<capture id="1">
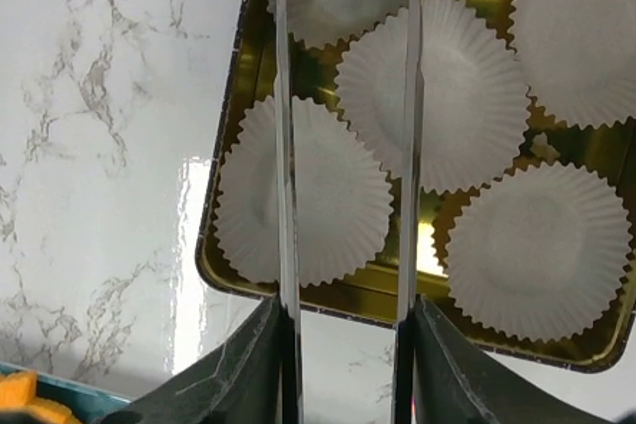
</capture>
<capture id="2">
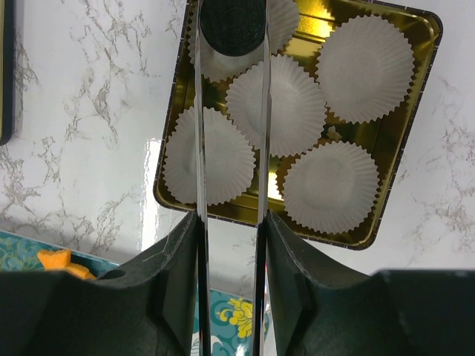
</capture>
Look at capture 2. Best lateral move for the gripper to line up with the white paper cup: right.
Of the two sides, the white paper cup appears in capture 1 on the right.
